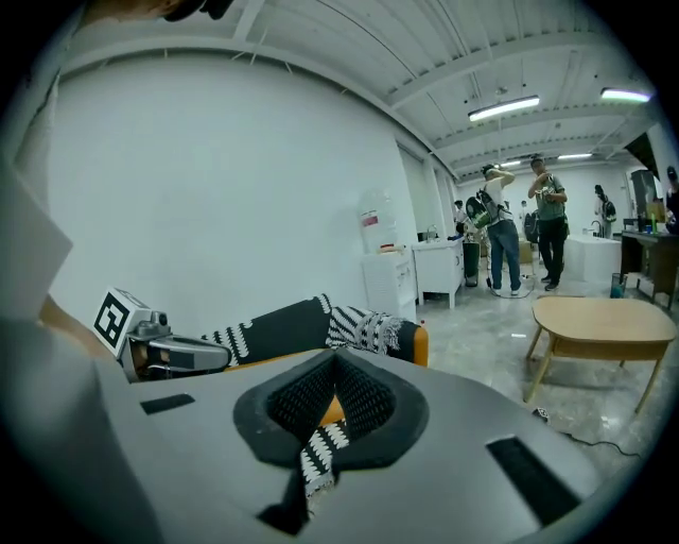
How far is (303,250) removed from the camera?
0.996m

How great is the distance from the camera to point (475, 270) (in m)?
2.089

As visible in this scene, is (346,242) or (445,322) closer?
(346,242)

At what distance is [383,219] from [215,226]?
1.036m

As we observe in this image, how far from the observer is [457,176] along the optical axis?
3610mm

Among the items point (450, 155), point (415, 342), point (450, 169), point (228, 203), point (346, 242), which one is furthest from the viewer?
point (450, 169)

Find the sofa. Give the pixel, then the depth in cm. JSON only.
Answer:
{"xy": [281, 324], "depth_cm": 81.7}

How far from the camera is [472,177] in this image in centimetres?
351.9

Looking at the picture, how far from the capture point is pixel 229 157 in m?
0.708

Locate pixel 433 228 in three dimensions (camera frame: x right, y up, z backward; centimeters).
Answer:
(147.6, 58.0, -221.8)

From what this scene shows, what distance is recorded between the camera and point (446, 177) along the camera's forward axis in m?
3.472

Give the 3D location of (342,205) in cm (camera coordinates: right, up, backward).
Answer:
(3.9, 47.5, -120.3)

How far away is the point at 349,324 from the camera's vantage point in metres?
0.841

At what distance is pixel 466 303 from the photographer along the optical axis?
1622 mm

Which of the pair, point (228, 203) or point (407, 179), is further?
point (407, 179)

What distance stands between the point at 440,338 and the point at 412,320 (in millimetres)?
355

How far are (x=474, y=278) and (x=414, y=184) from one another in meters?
1.833

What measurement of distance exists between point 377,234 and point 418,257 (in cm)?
98.6
